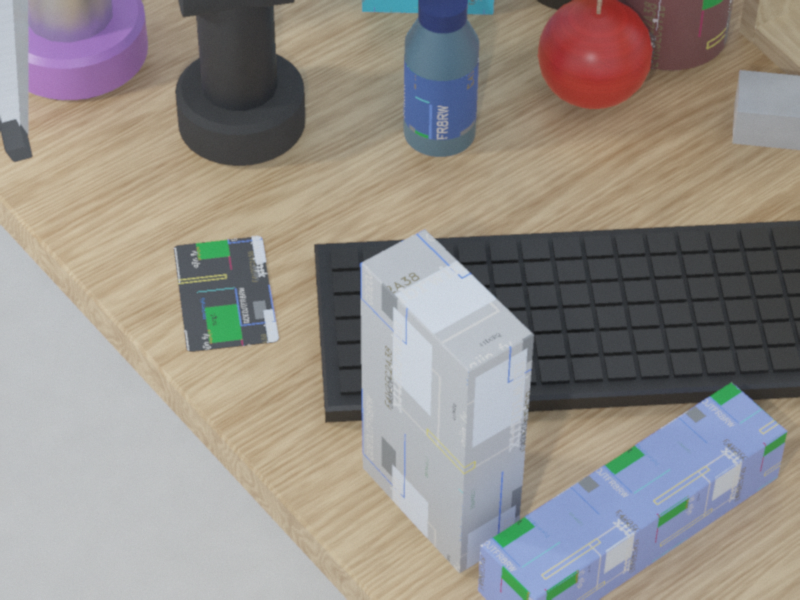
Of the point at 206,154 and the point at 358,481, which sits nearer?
the point at 358,481

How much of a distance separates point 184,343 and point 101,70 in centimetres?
22.0

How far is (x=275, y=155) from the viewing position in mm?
1412

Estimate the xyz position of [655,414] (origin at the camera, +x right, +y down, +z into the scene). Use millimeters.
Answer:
(145, 65, 1282)

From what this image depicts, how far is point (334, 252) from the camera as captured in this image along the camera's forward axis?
1342 millimetres

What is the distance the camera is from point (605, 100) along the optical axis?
1.421 m

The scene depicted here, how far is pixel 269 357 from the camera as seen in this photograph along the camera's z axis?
130.9cm

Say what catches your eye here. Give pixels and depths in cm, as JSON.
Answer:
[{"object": "keyboard", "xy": [608, 312], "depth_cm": 131.1}, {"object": "box", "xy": [637, 504], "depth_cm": 118.6}]

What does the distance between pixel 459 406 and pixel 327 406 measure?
17.3cm

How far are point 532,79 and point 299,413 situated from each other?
0.315m

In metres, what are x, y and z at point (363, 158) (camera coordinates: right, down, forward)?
(-0.023, -0.089, 1.420)

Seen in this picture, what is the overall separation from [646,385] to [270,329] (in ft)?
0.730

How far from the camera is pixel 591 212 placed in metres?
1.389

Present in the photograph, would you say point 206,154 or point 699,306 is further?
point 206,154

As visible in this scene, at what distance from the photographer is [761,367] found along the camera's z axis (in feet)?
4.213

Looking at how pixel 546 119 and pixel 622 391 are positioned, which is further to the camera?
pixel 546 119

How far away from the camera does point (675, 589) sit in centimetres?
120.2

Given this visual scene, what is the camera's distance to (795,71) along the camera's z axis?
1.464m
